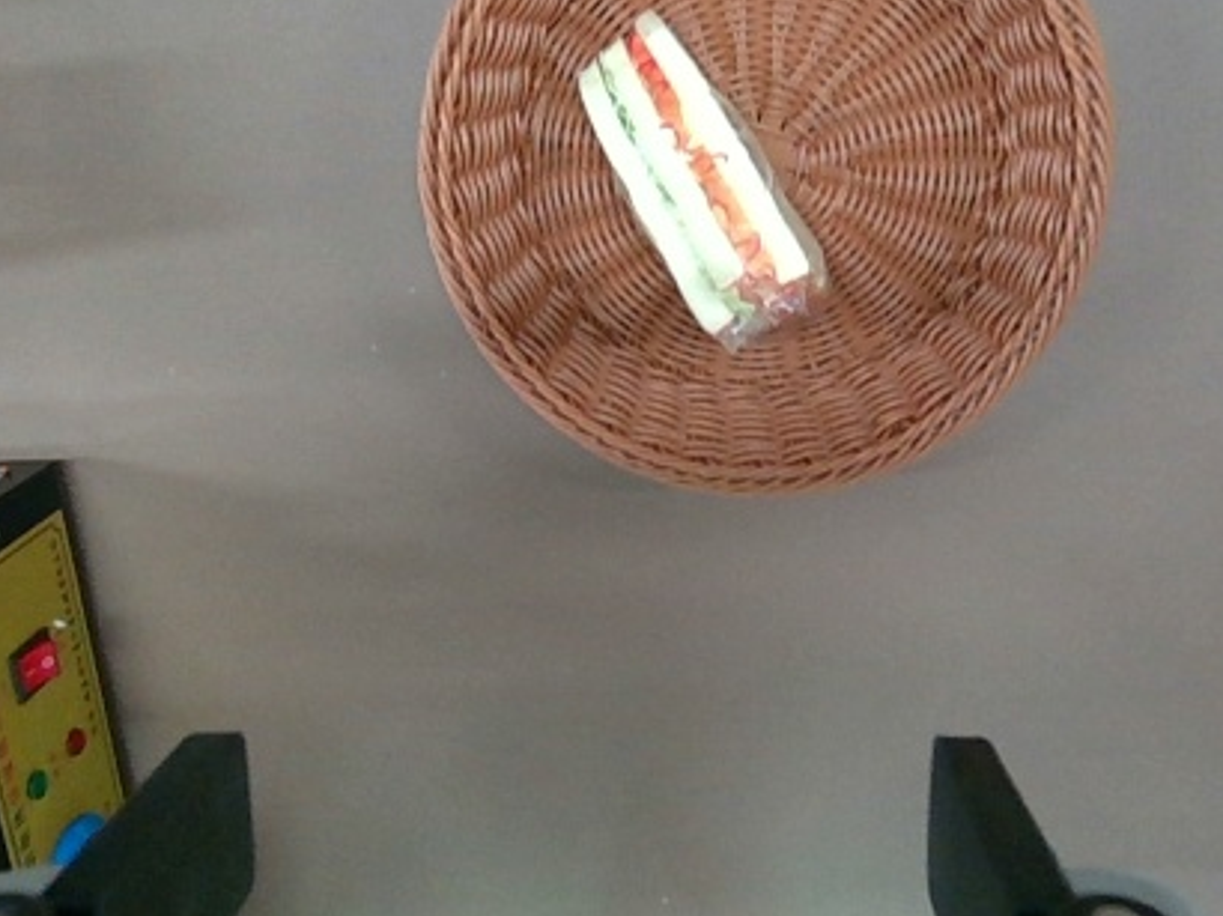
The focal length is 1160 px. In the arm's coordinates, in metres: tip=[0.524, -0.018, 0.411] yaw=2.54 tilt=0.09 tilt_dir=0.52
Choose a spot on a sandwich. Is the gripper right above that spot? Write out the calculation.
Sandwich: at (702, 186)
Going straight down, the gripper lands at: (686, 284)
Offset right in the image ≈ 0.010 m
Offset up in the image ≈ 0.054 m
Image right, in the arm's axes = (cos(yaw), sin(yaw)) = (cos(2.54), sin(2.54)) = (-0.824, 0.566)
Image up, in the arm's axes = (-sin(yaw), cos(yaw)) = (-0.566, -0.824)
Move = offset right × image right + offset up × image up = 0.010 × (-0.824, 0.566) + 0.054 × (-0.566, -0.824) = (-0.039, -0.039) m
New position = tip + move = (0.524, -0.018) + (-0.039, -0.039) = (0.485, -0.057) m
Length of the move = √((-0.039)² + (-0.039)²) = 0.055 m
Lined up (within 0.02 m)? 0.055 ≥ 0.02, so no
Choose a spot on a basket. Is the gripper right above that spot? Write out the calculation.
Basket: at (976, 43)
Going straight down, the gripper lands at: (686, 284)
Offset right in the image ≈ 0.131 m
Offset up in the image ≈ 0.109 m
Image right, in the arm's axes = (cos(yaw), sin(yaw)) = (cos(2.54), sin(2.54)) = (-0.824, 0.566)
Image up, in the arm's axes = (-sin(yaw), cos(yaw)) = (-0.566, -0.824)
Move = offset right × image right + offset up × image up = 0.131 × (-0.824, 0.566) + 0.109 × (-0.566, -0.824) = (-0.170, -0.016) m
New position = tip + move = (0.524, -0.018) + (-0.170, -0.016) = (0.354, -0.034) m
Length of the move = √((-0.170)² + (-0.016)²) = 0.171 m
Lined up (within 0.02 m)? 0.171 ≥ 0.02, so no
